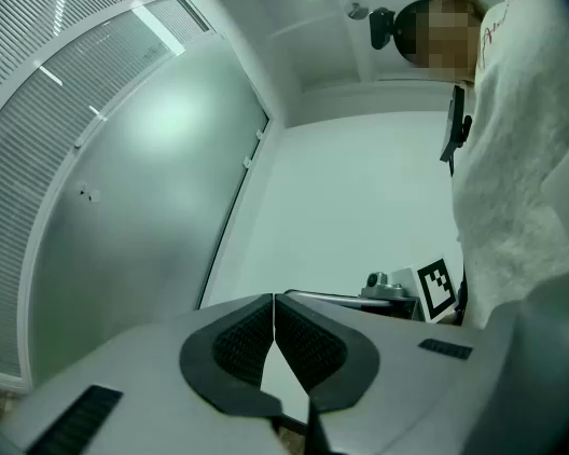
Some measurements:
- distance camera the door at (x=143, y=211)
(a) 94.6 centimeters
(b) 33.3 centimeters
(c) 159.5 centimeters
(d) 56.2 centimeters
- d
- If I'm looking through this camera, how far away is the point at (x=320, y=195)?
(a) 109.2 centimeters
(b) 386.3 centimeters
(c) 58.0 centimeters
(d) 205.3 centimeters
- a
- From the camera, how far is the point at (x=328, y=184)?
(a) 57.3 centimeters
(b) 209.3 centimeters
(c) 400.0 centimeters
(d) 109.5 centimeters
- d
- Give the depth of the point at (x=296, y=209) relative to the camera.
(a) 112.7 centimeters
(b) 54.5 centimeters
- a
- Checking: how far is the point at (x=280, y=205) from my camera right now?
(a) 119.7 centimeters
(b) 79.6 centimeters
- a
